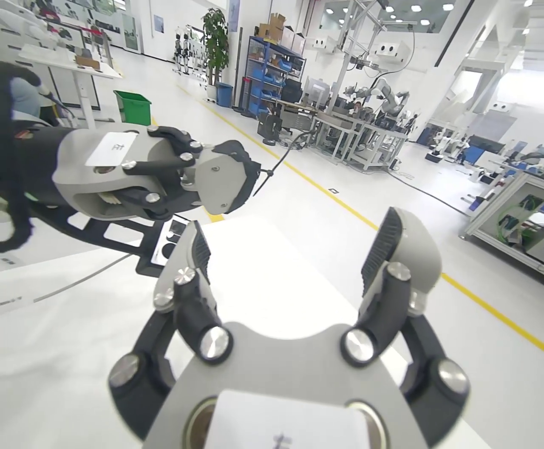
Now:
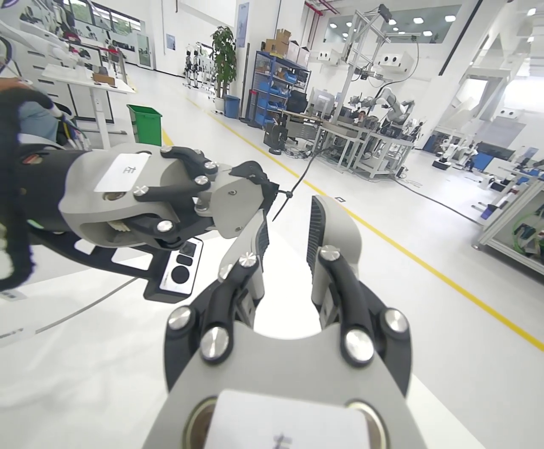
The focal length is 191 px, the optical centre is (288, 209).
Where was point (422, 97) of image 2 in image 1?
[417, 88]
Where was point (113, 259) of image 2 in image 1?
[105, 235]
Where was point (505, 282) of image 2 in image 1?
[488, 270]
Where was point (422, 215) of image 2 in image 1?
[413, 206]
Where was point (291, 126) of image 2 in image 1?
[286, 117]
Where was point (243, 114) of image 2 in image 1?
[236, 103]
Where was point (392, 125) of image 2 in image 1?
[386, 116]
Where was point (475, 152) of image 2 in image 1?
[467, 145]
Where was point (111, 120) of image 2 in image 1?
[97, 107]
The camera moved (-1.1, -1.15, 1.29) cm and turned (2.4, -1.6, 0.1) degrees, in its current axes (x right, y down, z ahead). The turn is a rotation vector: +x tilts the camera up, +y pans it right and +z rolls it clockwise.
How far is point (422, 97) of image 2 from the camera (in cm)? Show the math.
Match in image 1: (417, 88)
Lens distortion: small
With the camera's turn undone = (417, 88) rotated by (-2.4, 1.6, -0.1) degrees = (421, 97)
Shift in x = 421 − 422 = -1 px, too small to triangulate
Depth by eye ≈ 535.3 cm
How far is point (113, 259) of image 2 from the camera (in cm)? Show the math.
Match in image 1: (105, 235)
Lens distortion: small
With the camera's turn undone = (105, 235) rotated by (-2.4, 1.6, -0.1) degrees = (114, 243)
Shift in y = 243 − 259 = -16 px
Pixels from centre = 243 − 209 = 34 px
Depth = (focal length × move down − pixels from centre × move ahead) ÷ shift = (191 × (-1.15) − 34 × 1.29) ÷ (-16) = (-219.65 − 43.86) ÷ (-16) = -263.51 ÷ (-16) = 16.5 cm
